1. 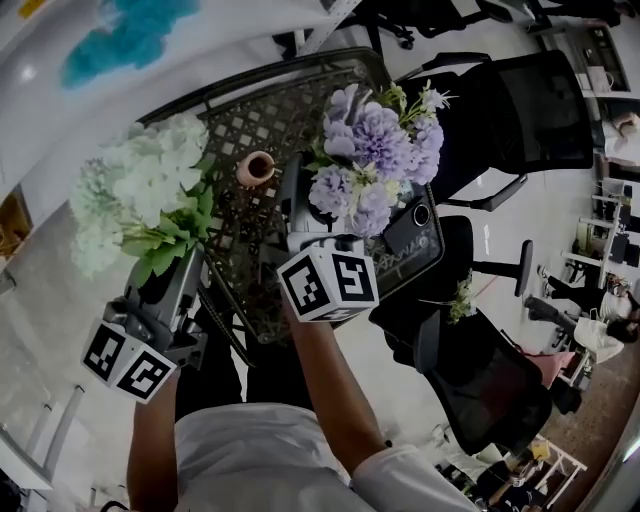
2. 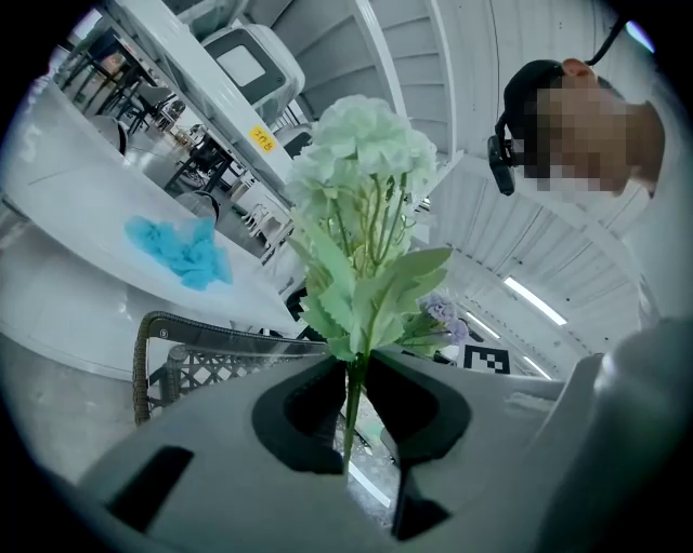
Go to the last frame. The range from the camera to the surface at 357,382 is 0.097 metres.
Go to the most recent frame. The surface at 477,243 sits 2.252 metres from the camera.
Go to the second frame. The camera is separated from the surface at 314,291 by 0.096 metres.
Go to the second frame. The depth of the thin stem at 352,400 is 0.098 metres.
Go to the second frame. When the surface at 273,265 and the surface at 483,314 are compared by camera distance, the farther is the surface at 483,314.
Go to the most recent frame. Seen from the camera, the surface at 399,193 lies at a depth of 0.089 metres.
